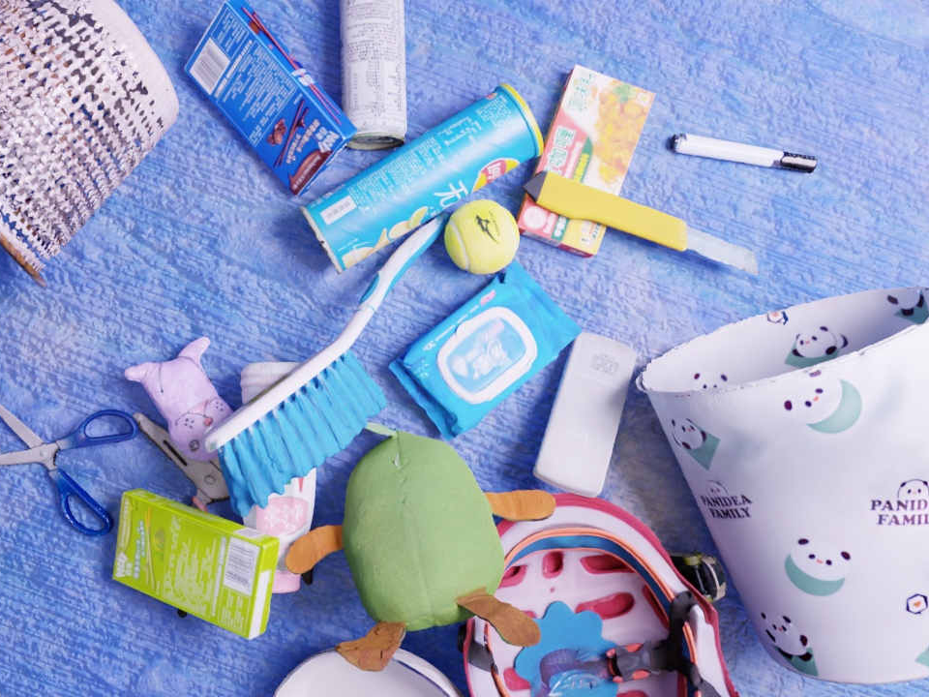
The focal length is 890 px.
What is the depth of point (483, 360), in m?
0.765
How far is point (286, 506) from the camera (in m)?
0.745
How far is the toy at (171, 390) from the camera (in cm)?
79.4
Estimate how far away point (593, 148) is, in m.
0.789
